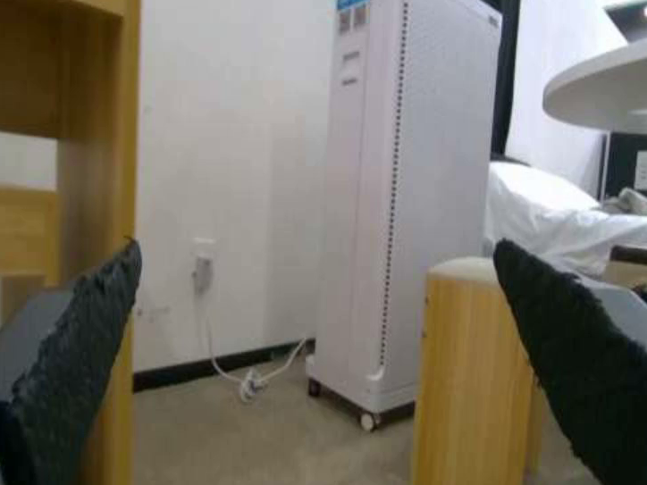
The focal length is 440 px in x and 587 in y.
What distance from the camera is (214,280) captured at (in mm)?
1520

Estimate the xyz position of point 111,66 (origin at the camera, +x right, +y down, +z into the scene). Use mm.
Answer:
(-317, -197, 624)

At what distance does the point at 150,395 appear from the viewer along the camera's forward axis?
1.334m

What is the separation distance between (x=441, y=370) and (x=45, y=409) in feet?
3.241

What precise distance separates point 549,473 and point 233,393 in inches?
36.44

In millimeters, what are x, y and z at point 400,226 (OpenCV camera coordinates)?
(213, -33, 1254)

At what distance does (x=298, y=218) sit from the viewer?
5.833 ft

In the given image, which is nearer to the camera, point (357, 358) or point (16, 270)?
point (16, 270)

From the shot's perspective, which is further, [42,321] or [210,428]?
[210,428]

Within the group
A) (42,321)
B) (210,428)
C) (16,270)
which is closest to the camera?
(42,321)

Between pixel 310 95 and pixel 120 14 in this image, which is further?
pixel 310 95

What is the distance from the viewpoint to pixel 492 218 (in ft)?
7.290

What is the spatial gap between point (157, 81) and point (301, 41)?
2.045ft

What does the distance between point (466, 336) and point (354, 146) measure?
0.544 meters

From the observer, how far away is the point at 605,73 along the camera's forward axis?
82.9 cm

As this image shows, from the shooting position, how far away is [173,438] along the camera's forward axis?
111.7 cm

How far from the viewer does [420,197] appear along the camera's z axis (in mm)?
1297

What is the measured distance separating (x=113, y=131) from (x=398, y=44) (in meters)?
0.811

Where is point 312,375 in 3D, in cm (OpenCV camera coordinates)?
(-4.1, 33.2, 143.6)

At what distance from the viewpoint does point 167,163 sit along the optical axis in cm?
136.7

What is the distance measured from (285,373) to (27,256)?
1141 mm

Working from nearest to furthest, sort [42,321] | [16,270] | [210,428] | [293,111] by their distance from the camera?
[42,321] → [16,270] → [210,428] → [293,111]

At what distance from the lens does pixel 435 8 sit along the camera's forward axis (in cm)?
126.9
